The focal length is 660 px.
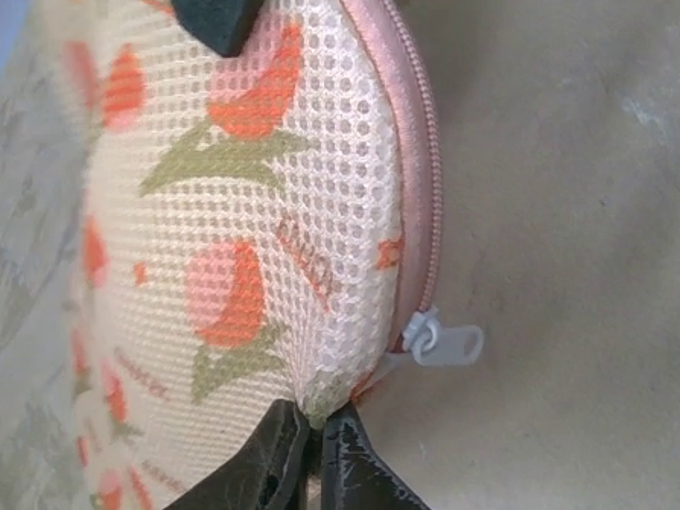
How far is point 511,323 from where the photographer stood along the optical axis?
0.246 m

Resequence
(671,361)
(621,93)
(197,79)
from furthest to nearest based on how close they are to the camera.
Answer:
(621,93) > (671,361) > (197,79)

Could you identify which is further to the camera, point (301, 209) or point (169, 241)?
point (169, 241)

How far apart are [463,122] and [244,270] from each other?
161 mm

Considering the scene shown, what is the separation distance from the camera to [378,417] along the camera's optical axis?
0.269m

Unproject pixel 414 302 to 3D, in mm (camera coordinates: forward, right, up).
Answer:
(124, 14, -9)

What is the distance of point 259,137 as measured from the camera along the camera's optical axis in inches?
5.47

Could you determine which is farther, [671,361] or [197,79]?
[671,361]

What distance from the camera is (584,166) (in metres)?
0.246

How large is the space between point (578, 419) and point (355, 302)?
0.138 m

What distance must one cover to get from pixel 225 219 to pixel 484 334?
136 millimetres

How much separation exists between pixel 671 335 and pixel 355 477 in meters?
0.163

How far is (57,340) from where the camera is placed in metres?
0.405

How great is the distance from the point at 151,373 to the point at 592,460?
149mm

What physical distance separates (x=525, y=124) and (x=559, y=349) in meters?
0.091

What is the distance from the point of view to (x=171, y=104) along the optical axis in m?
0.154

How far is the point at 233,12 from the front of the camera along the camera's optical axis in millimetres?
123

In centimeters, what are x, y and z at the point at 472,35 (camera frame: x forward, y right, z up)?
(28.8, 5.7, 9.4)

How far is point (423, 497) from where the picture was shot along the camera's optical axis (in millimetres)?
249

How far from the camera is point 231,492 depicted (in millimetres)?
87

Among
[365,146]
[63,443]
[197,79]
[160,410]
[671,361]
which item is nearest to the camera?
[365,146]

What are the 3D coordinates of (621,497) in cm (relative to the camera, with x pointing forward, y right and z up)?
(21.0, 9.4, -8.1)

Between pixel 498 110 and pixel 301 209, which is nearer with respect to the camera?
pixel 301 209
